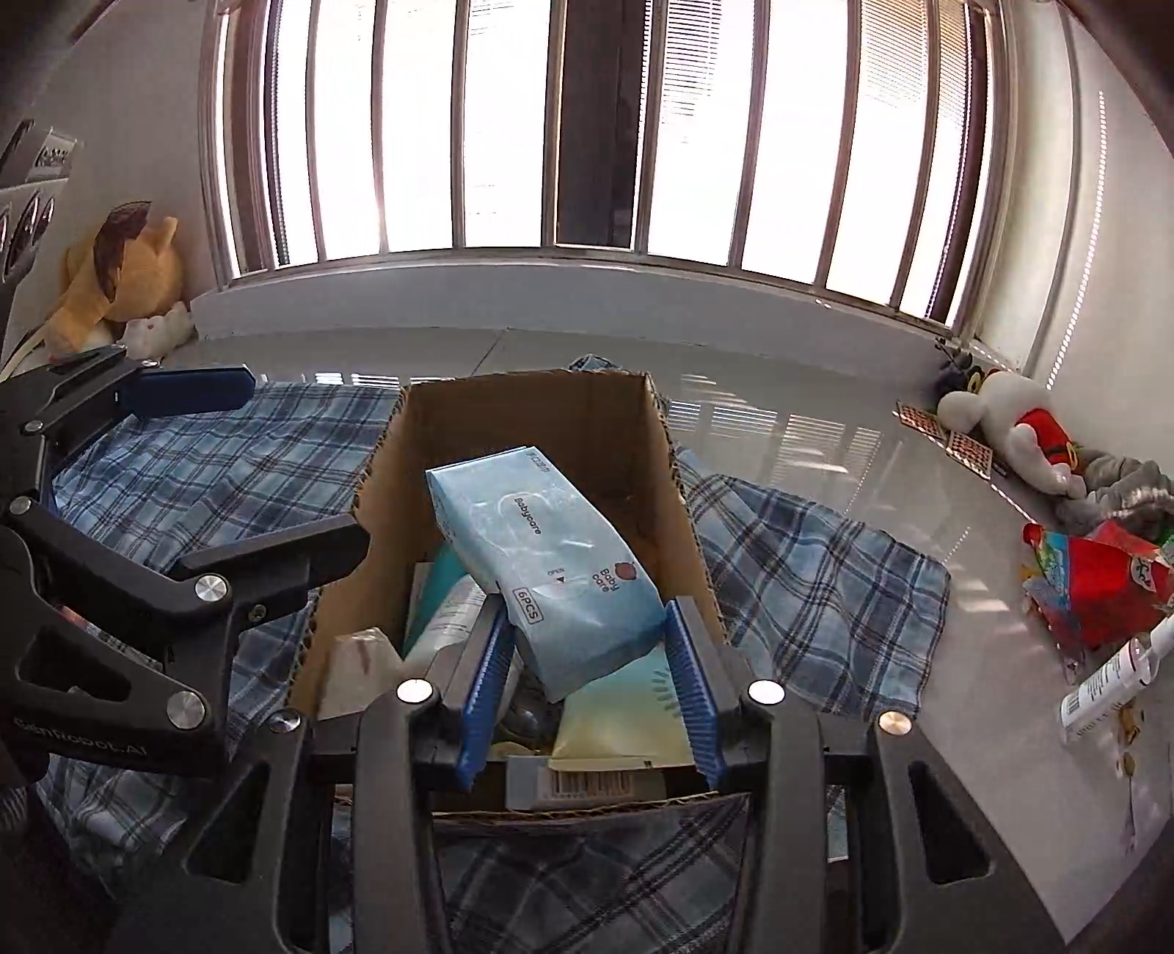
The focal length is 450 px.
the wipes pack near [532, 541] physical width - 0.039 metres
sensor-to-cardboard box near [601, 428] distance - 0.257 metres
